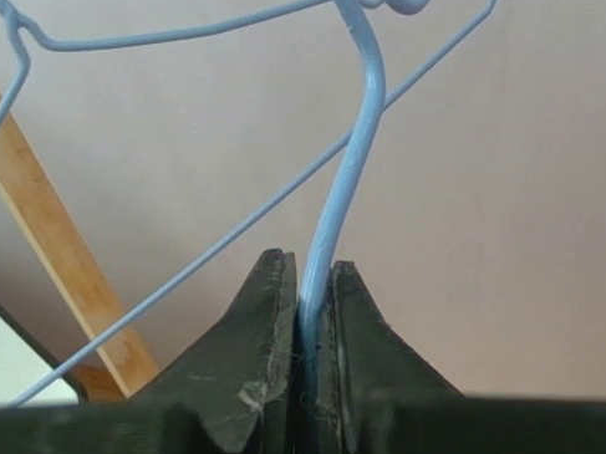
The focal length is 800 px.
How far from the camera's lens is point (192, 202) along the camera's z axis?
65.2cm

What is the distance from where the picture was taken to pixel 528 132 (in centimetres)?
49.8

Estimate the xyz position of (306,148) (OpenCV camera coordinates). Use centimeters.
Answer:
(0.3, -5.6, 57.2)

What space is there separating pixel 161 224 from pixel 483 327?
27.8 cm

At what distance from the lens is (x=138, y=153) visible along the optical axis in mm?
637

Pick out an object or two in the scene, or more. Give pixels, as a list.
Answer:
- hanger [373, 97]

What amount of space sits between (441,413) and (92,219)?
0.704 metres

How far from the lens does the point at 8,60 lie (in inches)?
24.55

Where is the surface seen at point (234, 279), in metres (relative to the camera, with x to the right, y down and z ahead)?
(-0.058, 0.044, 0.695)

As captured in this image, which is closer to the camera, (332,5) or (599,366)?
(332,5)

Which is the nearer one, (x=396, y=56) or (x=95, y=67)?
(x=396, y=56)

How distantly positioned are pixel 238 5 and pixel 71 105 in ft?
0.610

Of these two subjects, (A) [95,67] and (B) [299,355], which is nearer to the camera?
(B) [299,355]

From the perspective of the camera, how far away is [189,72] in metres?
0.566

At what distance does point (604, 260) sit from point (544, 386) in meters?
0.147

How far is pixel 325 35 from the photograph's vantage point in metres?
0.506

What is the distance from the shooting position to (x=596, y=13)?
1.420 feet

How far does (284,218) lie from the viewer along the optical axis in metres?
0.625
